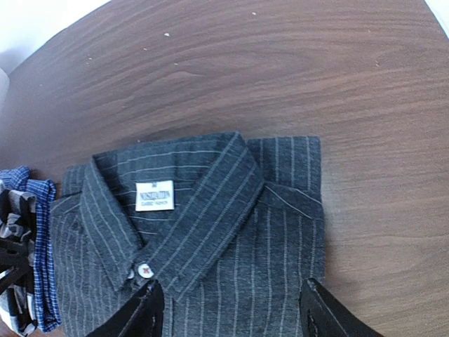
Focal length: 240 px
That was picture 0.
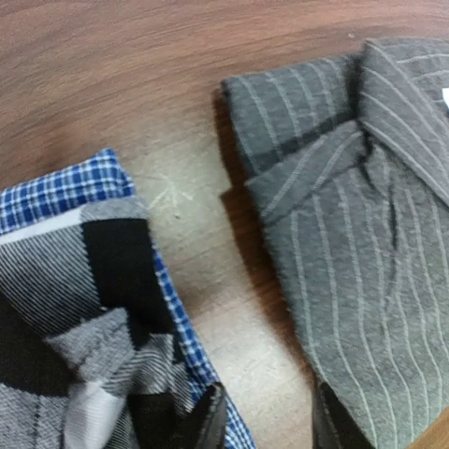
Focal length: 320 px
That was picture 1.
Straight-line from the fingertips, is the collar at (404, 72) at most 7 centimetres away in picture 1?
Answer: Nope.
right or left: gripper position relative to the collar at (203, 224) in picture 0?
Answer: Right.
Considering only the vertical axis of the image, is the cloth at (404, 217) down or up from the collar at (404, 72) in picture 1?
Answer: Down.
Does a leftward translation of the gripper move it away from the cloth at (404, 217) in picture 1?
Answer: Yep.
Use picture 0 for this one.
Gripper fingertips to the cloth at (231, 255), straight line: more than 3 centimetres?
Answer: Yep.
